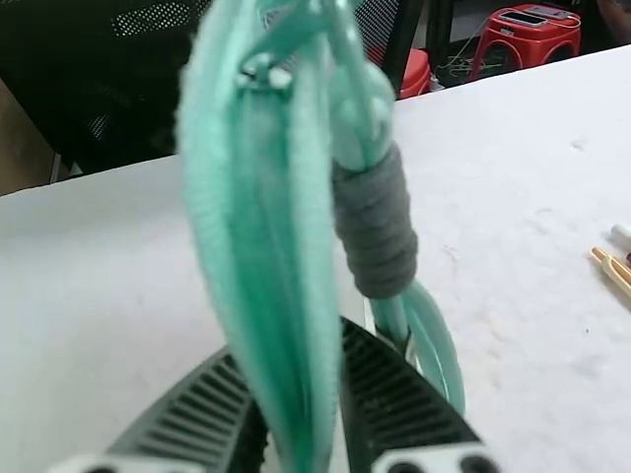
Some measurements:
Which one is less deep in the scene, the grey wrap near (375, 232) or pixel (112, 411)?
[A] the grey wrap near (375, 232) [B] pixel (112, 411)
A
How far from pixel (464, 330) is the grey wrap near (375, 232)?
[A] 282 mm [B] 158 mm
B
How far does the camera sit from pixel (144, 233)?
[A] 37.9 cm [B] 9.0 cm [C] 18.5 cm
A
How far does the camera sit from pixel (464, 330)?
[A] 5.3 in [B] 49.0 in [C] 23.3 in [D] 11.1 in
D
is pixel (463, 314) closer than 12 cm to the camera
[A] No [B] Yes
A
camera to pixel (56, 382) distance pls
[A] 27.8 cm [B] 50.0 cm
A
